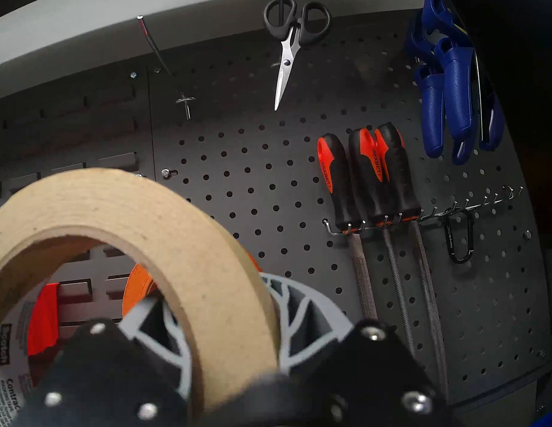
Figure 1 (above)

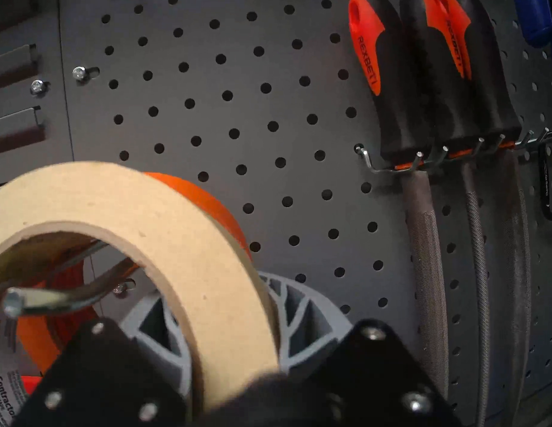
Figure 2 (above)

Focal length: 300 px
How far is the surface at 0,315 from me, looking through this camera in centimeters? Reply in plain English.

Its depth is about 7.9 cm.

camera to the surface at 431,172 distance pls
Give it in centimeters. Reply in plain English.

Its depth is about 19.1 cm.

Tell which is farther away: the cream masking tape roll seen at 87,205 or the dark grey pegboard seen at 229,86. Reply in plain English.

It would be the dark grey pegboard.

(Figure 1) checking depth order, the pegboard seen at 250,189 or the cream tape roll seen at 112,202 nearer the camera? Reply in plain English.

Should be the cream tape roll.

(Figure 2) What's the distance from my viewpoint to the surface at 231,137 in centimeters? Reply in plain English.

Roughly 18.5 cm.

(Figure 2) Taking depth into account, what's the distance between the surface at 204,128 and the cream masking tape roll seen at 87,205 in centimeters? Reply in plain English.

Roughly 12.3 cm.

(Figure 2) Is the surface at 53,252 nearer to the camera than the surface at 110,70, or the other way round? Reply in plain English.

The surface at 53,252, I think.

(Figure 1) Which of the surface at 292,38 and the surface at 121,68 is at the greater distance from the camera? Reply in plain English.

The surface at 121,68 is further away.

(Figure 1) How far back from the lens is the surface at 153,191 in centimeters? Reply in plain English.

That's 7.0 cm.

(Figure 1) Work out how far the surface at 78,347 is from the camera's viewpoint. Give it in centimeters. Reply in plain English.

About 6.2 cm from the camera.

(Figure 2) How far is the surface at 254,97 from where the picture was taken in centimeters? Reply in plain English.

About 18.2 cm.

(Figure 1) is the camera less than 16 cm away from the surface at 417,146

No.

